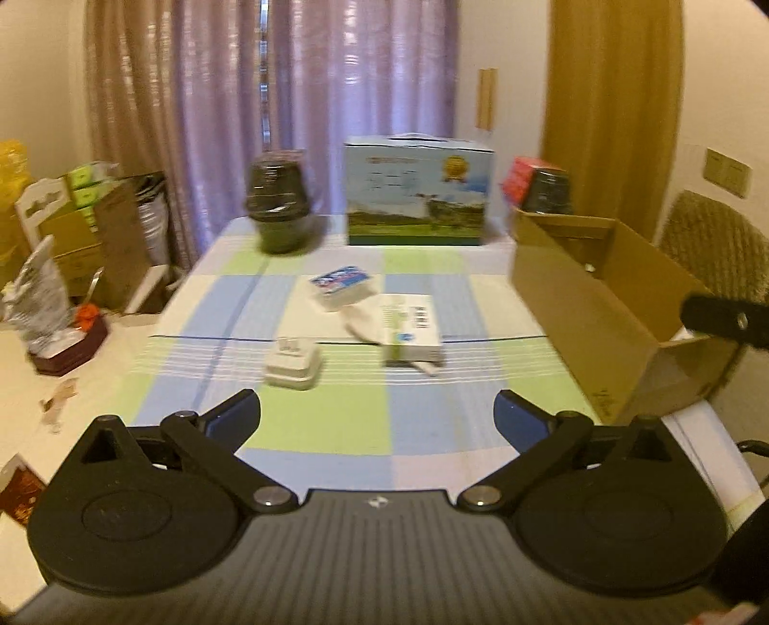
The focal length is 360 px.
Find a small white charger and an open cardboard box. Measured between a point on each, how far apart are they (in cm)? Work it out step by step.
Small white charger: at (291, 368), depth ≈ 39.3 cm
Open cardboard box: at (576, 307), depth ≈ 39.9 cm
Gap in the image plane ≈ 35.1 cm
Depth gap = 39.9 − 39.3 = 0.6 cm
Total distance = √(gap in the image plane² + depth gap²) = √(35.1² + 0.6²) = 35.1 cm
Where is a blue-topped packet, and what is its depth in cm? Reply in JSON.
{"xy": [340, 284], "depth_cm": 53.3}
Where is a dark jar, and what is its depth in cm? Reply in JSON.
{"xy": [278, 206], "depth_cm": 60.1}
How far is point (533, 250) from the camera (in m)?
0.505
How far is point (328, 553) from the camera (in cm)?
4.6
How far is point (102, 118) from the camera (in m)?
1.247
